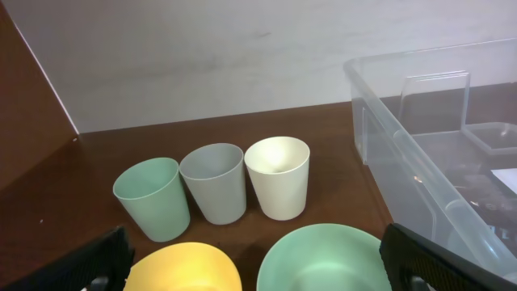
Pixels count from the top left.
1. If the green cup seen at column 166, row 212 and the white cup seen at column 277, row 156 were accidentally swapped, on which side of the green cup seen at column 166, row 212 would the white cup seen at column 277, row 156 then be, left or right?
left
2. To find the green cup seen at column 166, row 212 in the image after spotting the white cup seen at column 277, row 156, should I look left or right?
left
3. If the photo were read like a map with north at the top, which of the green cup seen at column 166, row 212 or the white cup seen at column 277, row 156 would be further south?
the green cup
